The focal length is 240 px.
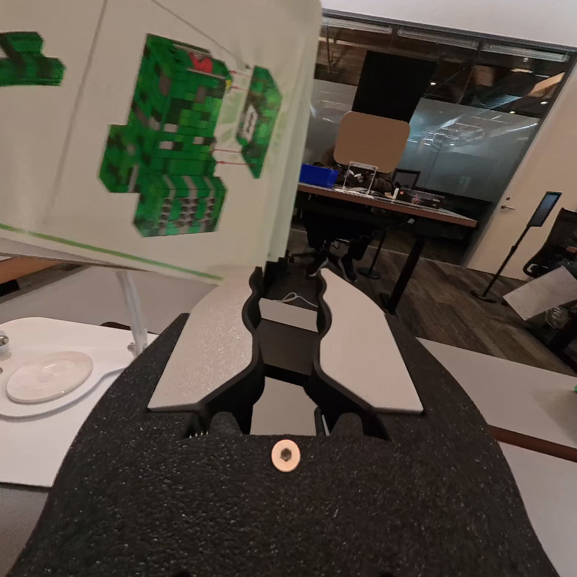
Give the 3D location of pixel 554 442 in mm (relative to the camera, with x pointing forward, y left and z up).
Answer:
(292, -321, -186)

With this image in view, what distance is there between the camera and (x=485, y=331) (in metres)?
1.997

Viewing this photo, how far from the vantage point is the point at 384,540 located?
0.039 meters

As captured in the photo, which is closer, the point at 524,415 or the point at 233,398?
the point at 233,398

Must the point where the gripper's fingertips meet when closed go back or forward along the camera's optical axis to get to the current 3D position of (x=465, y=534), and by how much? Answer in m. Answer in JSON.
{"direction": "back", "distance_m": 0.103}

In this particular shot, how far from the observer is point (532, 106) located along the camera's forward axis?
107.83 inches

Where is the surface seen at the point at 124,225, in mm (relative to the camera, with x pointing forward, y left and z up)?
(120, 81, 31)

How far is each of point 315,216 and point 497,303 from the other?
2.315 meters

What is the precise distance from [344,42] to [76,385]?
4.117 m

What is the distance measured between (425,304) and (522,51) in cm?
293.1

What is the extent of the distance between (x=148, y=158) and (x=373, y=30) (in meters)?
3.956

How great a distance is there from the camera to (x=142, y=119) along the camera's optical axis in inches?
4.83

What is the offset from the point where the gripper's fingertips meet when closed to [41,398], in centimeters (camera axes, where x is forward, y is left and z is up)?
(7.5, 22.2, -10.9)

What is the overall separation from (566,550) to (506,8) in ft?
13.711

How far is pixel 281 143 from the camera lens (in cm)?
16.8

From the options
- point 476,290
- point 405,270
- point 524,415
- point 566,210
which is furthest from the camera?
point 476,290

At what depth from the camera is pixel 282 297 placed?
1842mm

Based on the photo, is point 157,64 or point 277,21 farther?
point 277,21

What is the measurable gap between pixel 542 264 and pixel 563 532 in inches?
123.04

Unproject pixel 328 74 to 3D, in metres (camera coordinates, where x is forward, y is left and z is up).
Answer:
(3.036, -0.503, 2.689)

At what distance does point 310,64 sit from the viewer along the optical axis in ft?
0.559

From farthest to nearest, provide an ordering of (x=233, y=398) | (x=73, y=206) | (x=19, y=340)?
(x=19, y=340), (x=73, y=206), (x=233, y=398)

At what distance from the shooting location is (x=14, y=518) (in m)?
0.160

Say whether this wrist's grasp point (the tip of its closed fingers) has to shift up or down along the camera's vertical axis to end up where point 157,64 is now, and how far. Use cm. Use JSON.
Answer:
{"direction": "up", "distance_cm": 10.6}

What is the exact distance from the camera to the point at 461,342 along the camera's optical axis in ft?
5.868

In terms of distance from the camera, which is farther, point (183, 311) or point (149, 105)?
point (183, 311)

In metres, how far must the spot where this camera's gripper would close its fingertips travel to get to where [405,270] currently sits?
1.906
